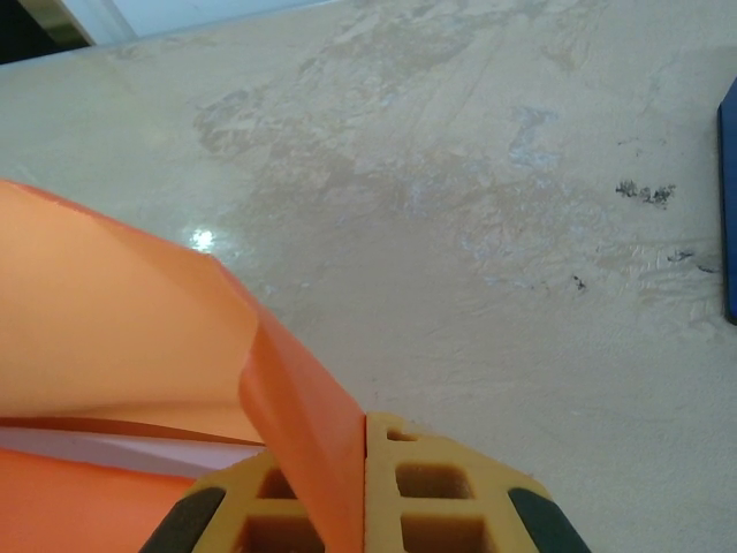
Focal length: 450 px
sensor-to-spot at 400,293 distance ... 27.5 cm
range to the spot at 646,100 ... 30.1 cm
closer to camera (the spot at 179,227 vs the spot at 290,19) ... the spot at 179,227
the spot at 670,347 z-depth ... 22.5 cm
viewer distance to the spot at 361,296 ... 28.0 cm
